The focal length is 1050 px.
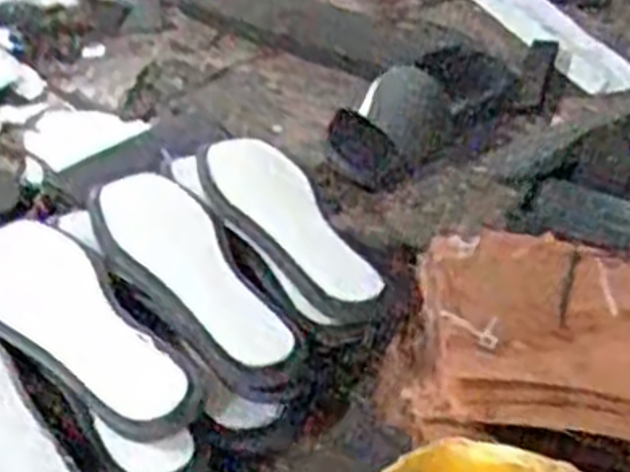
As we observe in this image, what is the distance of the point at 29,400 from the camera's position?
63.3 cm

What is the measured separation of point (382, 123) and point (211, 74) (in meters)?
0.252

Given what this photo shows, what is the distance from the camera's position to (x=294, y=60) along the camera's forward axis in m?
1.206

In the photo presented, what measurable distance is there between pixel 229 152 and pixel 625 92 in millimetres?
538

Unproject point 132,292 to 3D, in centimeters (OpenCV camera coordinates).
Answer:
(-12.4, 3.8, 71.6)

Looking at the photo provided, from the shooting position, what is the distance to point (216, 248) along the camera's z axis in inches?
29.40

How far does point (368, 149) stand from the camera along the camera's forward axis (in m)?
1.042

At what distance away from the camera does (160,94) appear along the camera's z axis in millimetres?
1183

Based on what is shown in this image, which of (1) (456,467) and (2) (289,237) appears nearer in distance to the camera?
(1) (456,467)

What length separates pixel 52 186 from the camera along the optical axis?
995 millimetres

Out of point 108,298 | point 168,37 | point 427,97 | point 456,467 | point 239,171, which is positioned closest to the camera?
point 456,467

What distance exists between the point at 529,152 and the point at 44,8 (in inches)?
24.47

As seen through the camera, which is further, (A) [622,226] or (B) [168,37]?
(B) [168,37]

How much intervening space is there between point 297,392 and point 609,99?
0.627 m

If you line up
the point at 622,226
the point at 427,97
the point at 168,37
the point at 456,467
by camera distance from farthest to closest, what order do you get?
the point at 168,37 > the point at 427,97 > the point at 622,226 > the point at 456,467

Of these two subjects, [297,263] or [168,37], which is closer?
[297,263]

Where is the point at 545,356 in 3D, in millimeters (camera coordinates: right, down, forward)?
(158, 82, 709)

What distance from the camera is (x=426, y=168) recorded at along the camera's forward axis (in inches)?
40.33

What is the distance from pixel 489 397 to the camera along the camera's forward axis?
675mm

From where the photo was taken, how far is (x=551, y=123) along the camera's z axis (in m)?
1.090

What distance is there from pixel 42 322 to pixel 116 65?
0.603m

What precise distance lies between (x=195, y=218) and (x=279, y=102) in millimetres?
406

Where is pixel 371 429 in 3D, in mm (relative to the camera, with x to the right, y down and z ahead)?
(38, 129, 695)
